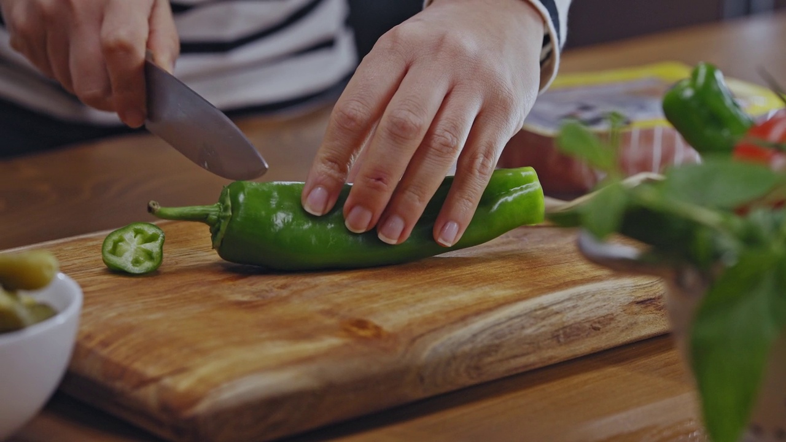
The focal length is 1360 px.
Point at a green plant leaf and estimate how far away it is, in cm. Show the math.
Location: (721, 183)
Opposite edges: (665, 185), (780, 182)
Apparent span = sqrt((780 - 665)**2 + (185 - 182)**2) = 115 px
Real span ~ 3.6 cm
Depth = focal length * real span / apparent span = 1360 * 3.6 / 115 = 42.6 cm
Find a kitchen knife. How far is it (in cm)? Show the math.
Location: (198, 127)
Opposite edges: (145, 75), (258, 176)
Apparent span = sqrt((258 - 145)**2 + (176 - 75)**2) = 152 px
Real span ~ 7.6 cm
Depth = focal length * real span / apparent span = 1360 * 7.6 / 152 = 68.0 cm
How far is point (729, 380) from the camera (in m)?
0.424
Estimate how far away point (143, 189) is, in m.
0.843
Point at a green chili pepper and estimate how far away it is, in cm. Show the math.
Location: (327, 236)
Opposite edges: (154, 214), (541, 214)
Apparent span = 541 - 154 = 387 px
Real span ~ 17.9 cm
Depth = focal length * real span / apparent span = 1360 * 17.9 / 387 = 62.9 cm
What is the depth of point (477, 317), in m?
0.567
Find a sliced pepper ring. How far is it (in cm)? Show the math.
Location: (134, 248)
Opposite edges: (101, 256), (163, 241)
Apparent span = sqrt((163 - 101)**2 + (256 - 241)**2) = 64 px
Real span ~ 2.9 cm
Depth = focal length * real span / apparent span = 1360 * 2.9 / 64 = 61.6 cm
